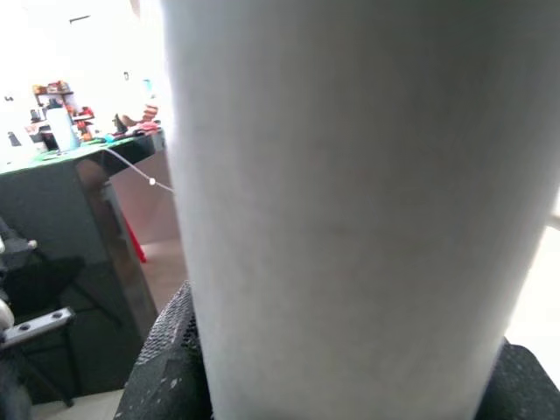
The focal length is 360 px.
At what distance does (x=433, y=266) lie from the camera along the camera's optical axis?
0.156 feet

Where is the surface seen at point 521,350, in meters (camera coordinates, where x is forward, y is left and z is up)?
(0.066, -0.045, -0.027)

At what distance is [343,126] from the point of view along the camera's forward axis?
1.65 inches

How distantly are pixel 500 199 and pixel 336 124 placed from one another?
0.02m

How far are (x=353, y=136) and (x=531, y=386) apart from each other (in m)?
0.06

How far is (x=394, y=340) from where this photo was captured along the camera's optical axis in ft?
0.17

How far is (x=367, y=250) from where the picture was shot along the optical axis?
47 millimetres

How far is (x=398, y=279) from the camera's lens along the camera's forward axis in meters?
0.05

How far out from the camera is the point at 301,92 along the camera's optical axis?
4.2cm

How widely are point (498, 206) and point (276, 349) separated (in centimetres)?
3.8

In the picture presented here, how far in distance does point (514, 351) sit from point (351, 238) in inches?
1.80

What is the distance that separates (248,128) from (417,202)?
23 mm

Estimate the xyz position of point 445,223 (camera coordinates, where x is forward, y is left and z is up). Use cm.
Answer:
(4.5, -2.1, -0.2)

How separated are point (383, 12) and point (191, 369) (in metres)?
0.06

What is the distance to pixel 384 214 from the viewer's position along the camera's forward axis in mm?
45

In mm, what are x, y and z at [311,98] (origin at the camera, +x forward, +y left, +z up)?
(42, -4, 13)

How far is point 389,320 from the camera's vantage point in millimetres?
51

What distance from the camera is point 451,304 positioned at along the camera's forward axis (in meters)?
0.05
